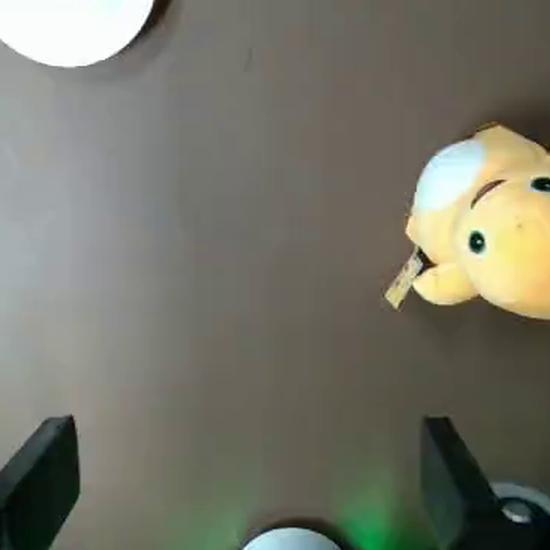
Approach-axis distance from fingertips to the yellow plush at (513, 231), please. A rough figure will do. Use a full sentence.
The forward distance from the fingertips along the gripper's axis to the yellow plush at (513, 231) is 0.24 m.
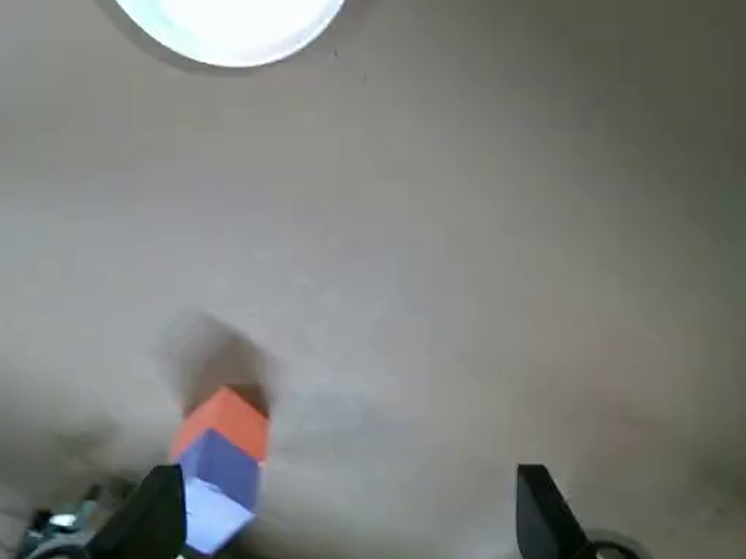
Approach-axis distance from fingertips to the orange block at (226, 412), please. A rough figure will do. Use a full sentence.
The forward distance from the fingertips along the gripper's axis to the orange block at (226, 412) is 0.34 m.
